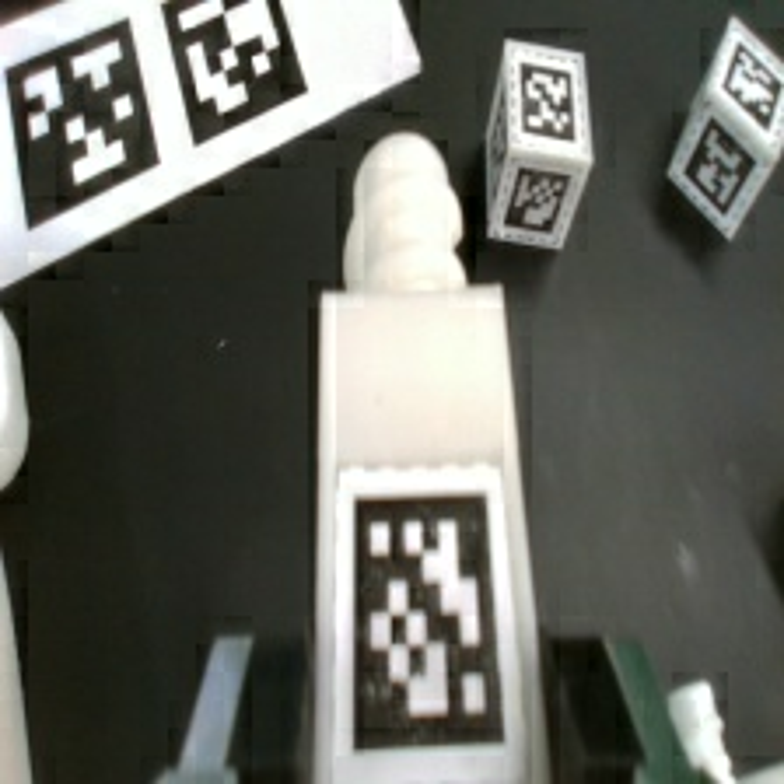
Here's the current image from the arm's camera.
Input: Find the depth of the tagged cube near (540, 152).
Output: 19.9cm
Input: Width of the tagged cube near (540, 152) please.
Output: 3.9cm
